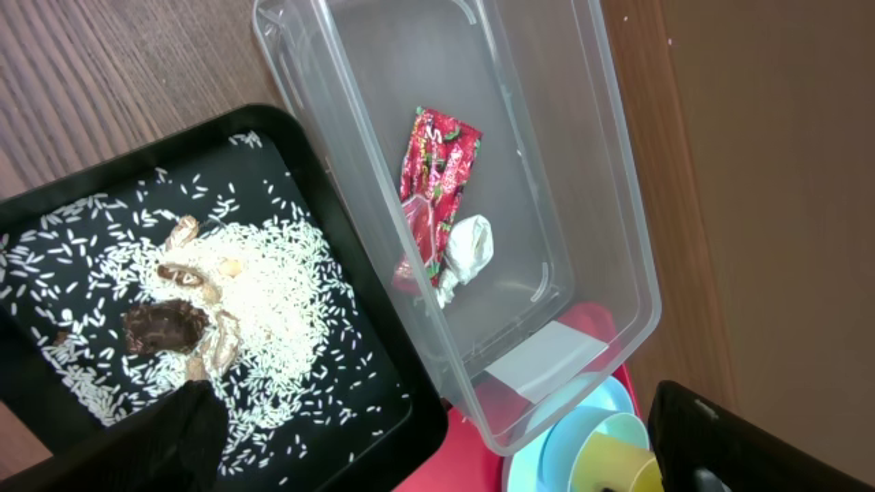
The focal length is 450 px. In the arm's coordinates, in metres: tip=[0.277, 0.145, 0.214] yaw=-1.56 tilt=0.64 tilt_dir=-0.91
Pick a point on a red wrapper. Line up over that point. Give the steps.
Red wrapper: pixel (435, 171)
Going straight down, the gripper lands at: (260, 270)
Gap right in the image ≈ 0.125 m
Gap up in the image ≈ 0.070 m
Image right, in the arm's axes = (cos(yaw), sin(yaw)) = (cos(-1.56), sin(-1.56)) = (0.011, -1.000)
Image up, in the arm's axes = (-sin(yaw), cos(yaw)) = (1.000, 0.011)
Move = gap right * image right + gap up * image up = 0.125 * (0.011, -1.000) + 0.070 * (1.000, 0.011) = (0.071, -0.124) m
New position = tip + move = (0.277, 0.145) + (0.071, -0.124) = (0.348, 0.021) m
Distance to move = sqrt(0.071^2 + (-0.124)^2) = 0.143 m
Lined up before moving (within 0.02 m)? 0.143 >= 0.02, so no
